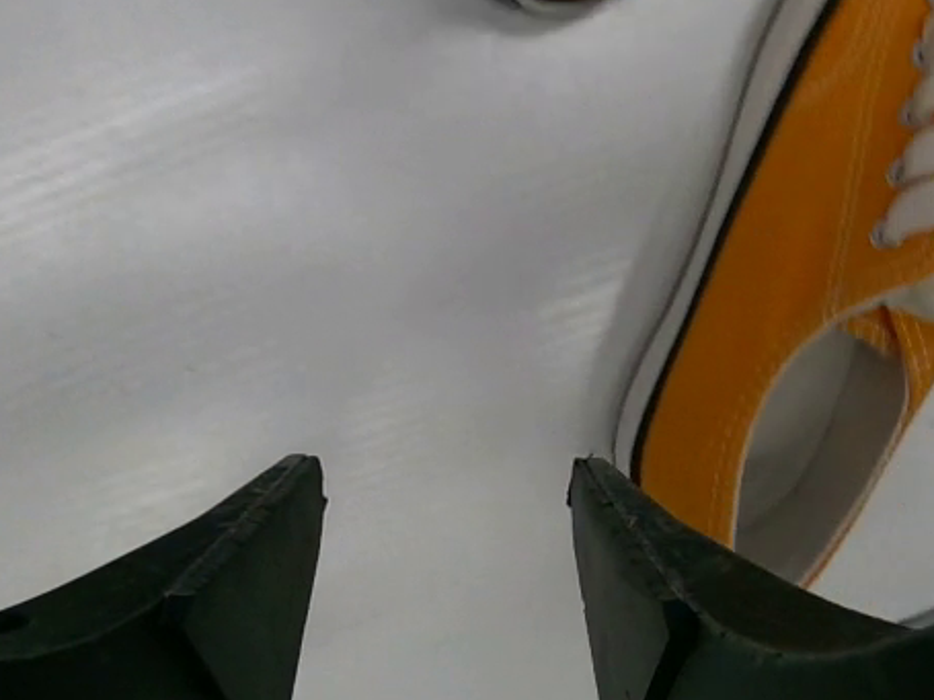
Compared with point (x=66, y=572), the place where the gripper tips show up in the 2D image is higher.
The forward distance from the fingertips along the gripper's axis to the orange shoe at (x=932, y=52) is 11.7cm.
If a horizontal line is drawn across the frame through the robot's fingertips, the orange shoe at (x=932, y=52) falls above it.
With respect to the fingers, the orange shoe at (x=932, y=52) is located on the right.
